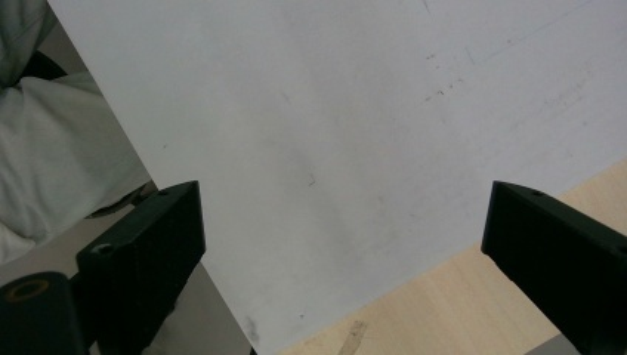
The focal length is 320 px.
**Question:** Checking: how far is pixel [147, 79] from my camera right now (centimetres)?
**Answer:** 23 centimetres.

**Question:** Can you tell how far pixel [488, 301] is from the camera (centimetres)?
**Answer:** 27 centimetres.

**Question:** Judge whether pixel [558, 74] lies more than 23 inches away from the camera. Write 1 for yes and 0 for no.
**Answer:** 0

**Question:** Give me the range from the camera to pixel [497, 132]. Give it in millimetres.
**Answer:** 246 millimetres.

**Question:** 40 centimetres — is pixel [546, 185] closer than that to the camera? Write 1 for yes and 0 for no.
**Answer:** 1

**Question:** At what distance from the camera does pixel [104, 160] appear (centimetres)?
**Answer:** 36 centimetres.

